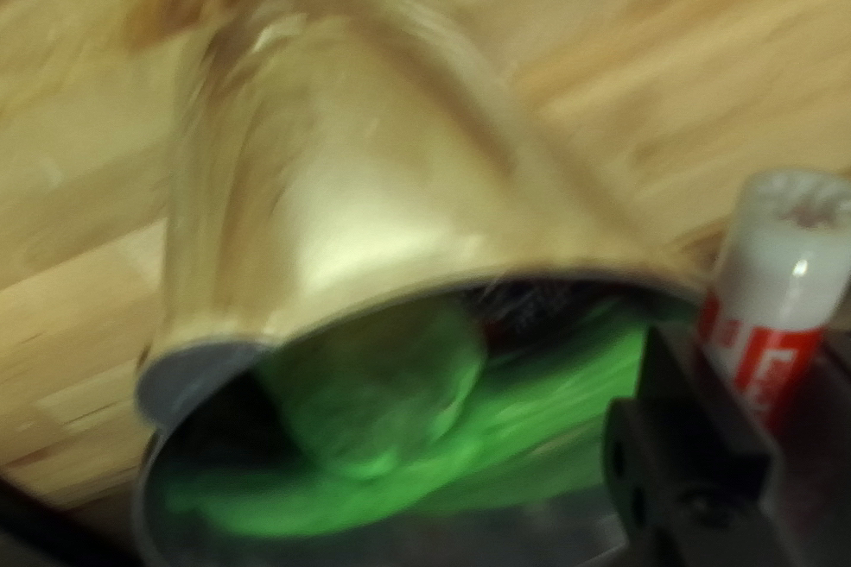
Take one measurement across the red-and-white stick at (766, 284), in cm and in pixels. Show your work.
Real span ~ 1.7 cm
Endpoints: (717, 259), (831, 317)
Span in the image = sqrt((831 - 717)**2 + (317 - 259)**2) = 128 px
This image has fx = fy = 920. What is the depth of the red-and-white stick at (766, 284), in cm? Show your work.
Distance = focal length * real span / span in the image = 920 * 1.7 / 128 = 12.2 cm
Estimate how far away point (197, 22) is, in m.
0.315
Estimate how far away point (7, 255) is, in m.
0.381
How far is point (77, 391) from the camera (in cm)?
45.8
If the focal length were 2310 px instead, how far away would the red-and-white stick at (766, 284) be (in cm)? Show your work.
Distance = focal length * real span / span in the image = 2310 * 1.7 / 128 = 30.7 cm
